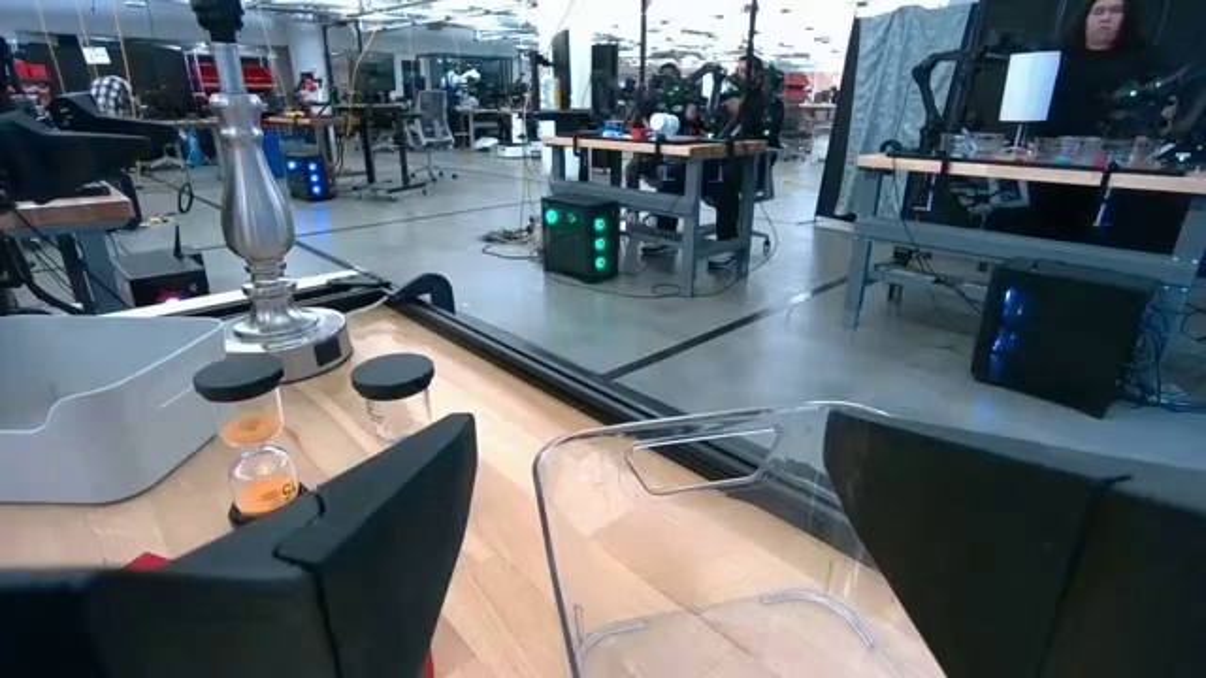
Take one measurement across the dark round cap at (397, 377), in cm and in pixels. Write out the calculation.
Actual size ≈ 4.5 cm
Edge pixels: (353, 377), (432, 377)
Apparent size = 432 − 353 = 79 px
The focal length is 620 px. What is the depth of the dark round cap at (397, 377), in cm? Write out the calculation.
Depth = focal length × actual size ÷ apparent size = 620 × 4.5 ÷ 79 = 35.3 cm
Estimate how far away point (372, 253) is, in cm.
433.4
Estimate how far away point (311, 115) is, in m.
4.80
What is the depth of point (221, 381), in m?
0.34
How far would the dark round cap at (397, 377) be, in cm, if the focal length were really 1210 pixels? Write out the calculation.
Depth = focal length × actual size ÷ apparent size = 1210 × 4.5 ÷ 79 = 68.9 cm
